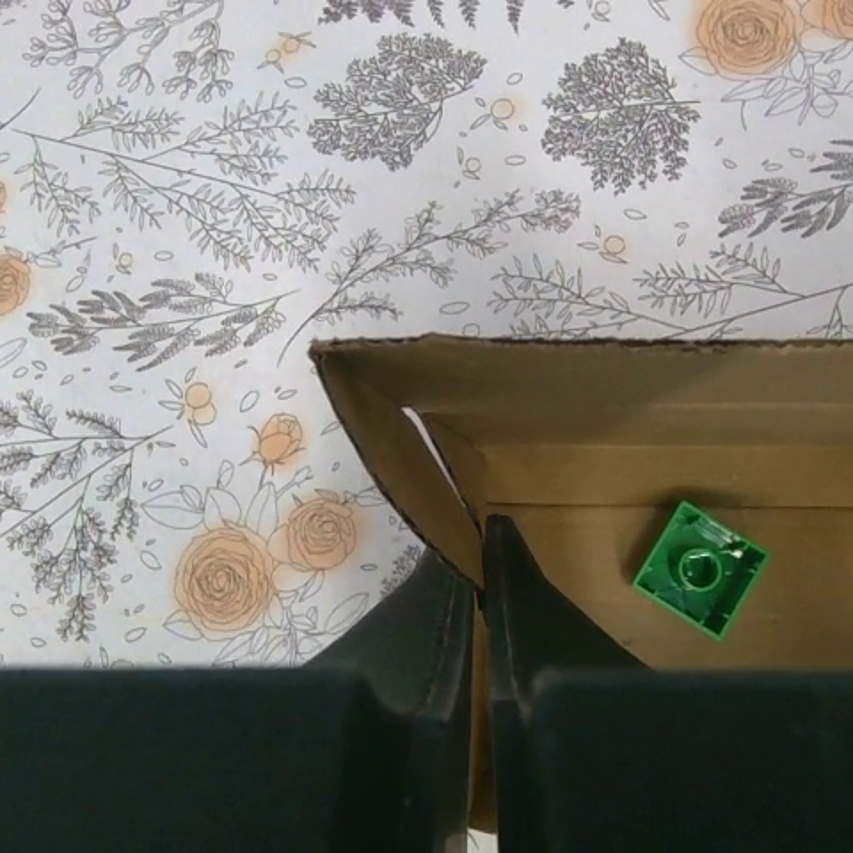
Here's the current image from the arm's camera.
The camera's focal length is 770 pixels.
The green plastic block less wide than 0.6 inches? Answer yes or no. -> no
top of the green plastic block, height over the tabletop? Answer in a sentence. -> Its top is 0.8 inches up.
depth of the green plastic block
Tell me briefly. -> About 9.9 inches from the camera.
